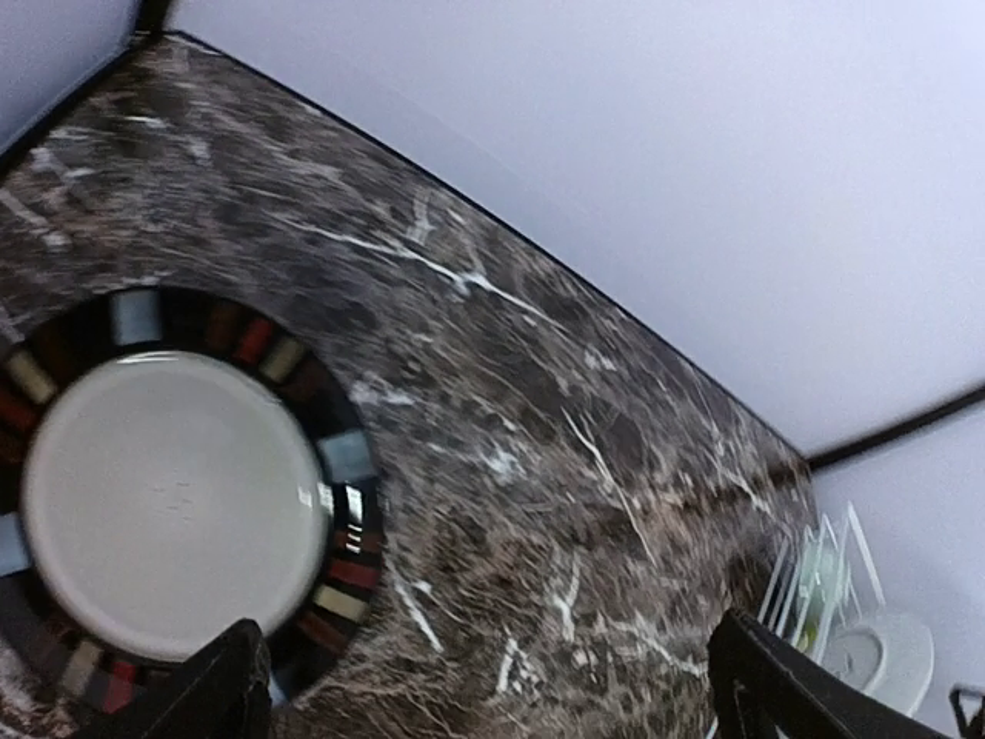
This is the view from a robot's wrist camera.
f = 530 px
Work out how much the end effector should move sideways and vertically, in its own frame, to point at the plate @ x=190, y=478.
left 15.0 cm, down 5.9 cm
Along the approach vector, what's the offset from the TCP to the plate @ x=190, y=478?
approx. 13.2 cm
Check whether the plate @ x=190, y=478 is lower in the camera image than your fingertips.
no
